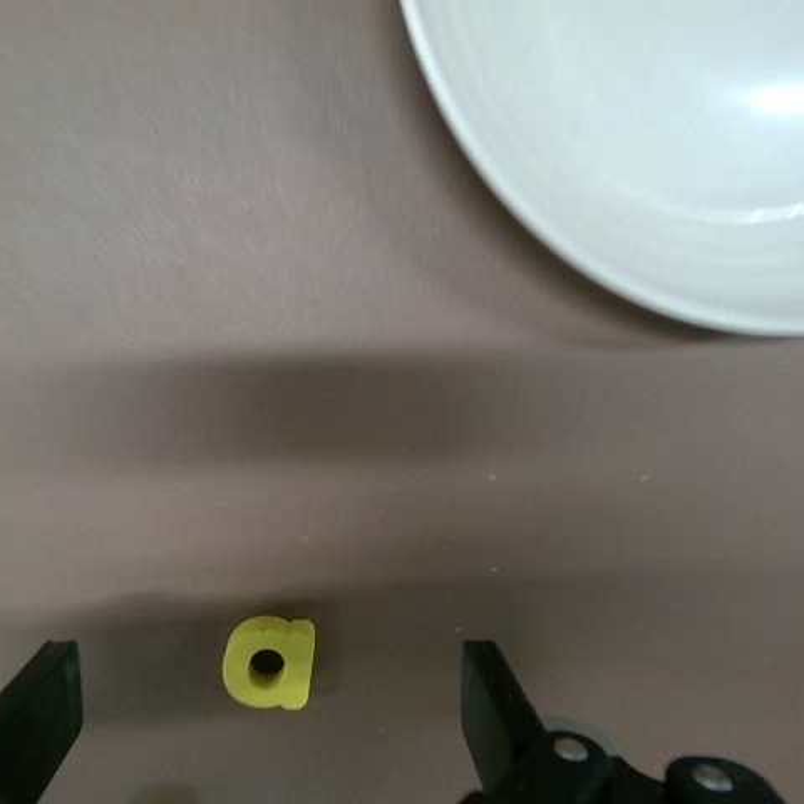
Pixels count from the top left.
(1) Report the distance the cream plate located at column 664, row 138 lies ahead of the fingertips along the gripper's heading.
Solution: 1.6 centimeters
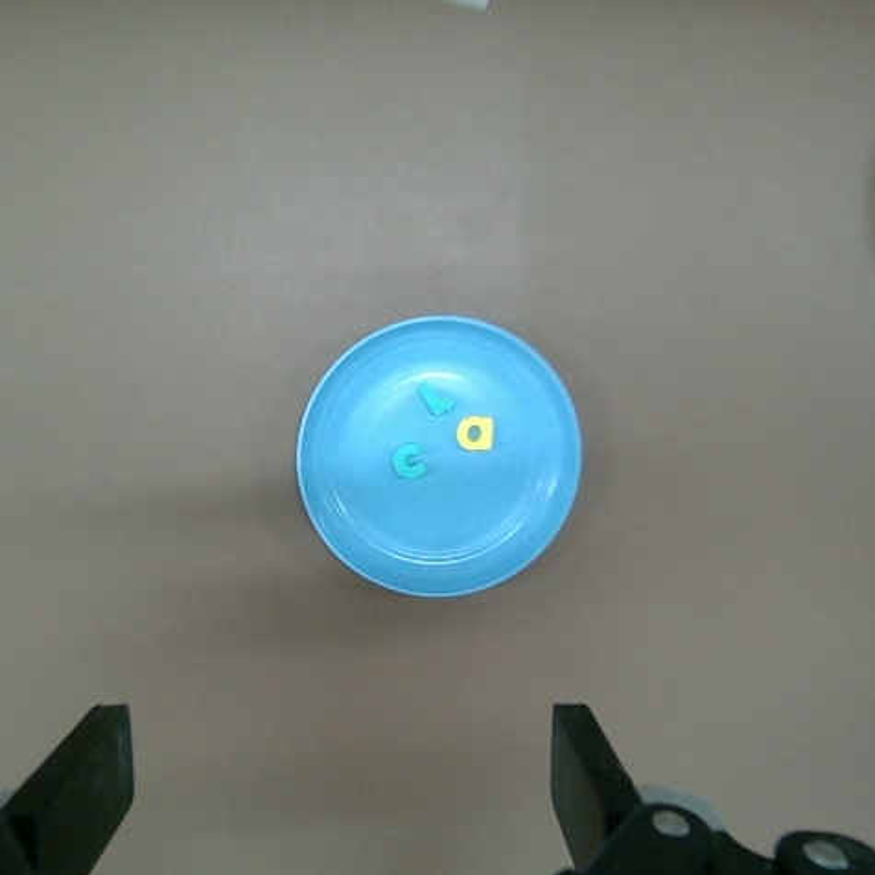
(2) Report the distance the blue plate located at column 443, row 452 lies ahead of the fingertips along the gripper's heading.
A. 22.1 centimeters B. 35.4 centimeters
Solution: B. 35.4 centimeters
